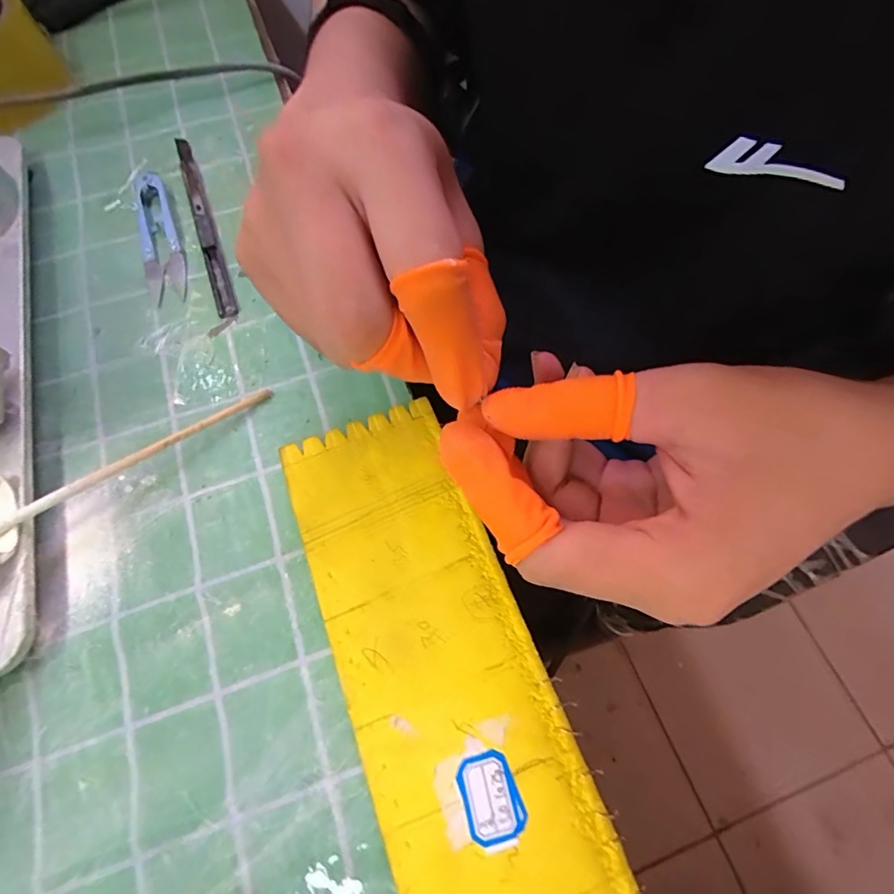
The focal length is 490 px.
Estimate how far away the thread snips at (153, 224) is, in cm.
31.4
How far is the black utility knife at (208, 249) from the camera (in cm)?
31.6
